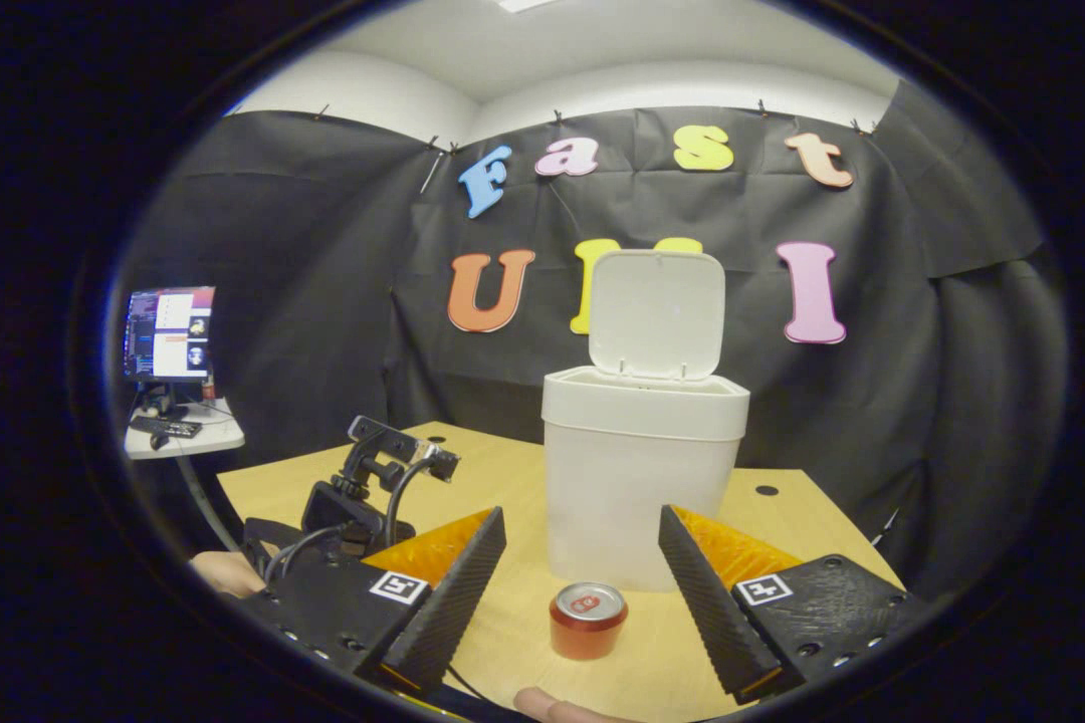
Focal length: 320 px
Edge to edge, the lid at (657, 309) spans 0.196 m.
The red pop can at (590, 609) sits 0.209 m from the camera.
